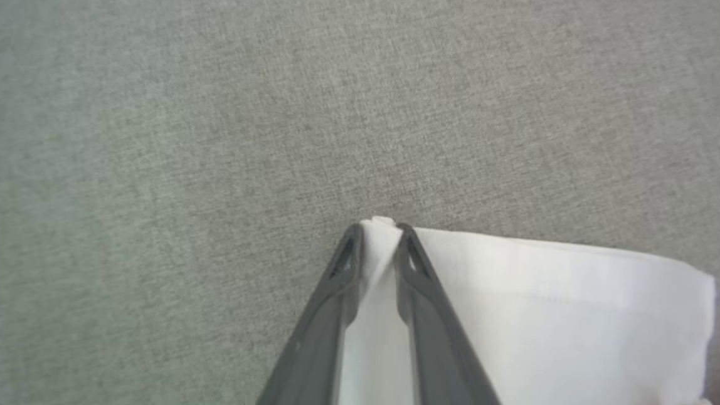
Pixel x=550, y=132 appears at a camera distance of 0.091 metres.
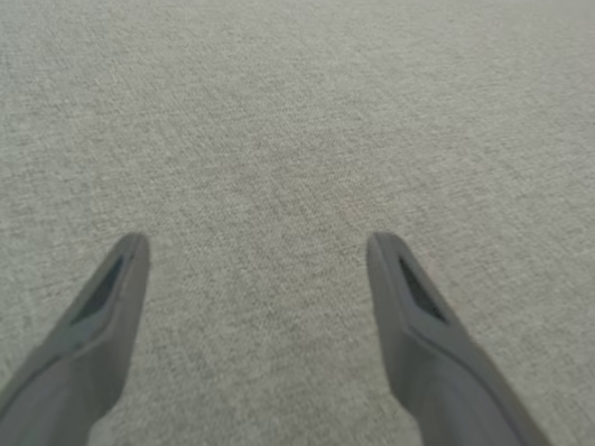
Pixel x=542, y=95 appears at a camera distance of 0.244 metres.
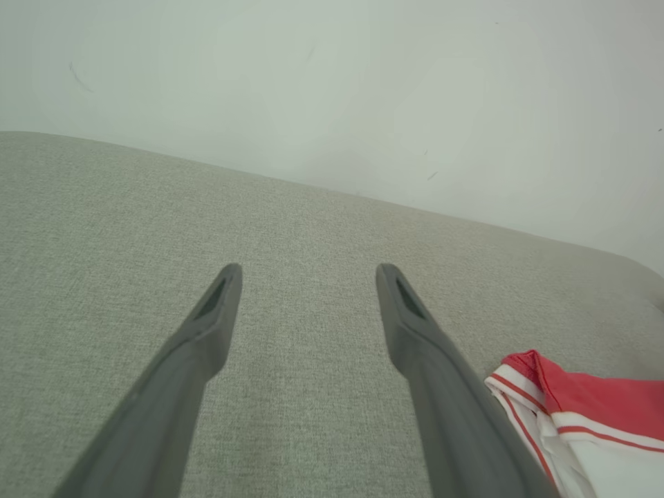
Pixel x=402, y=168 appears at a camera distance of 0.585 metres.
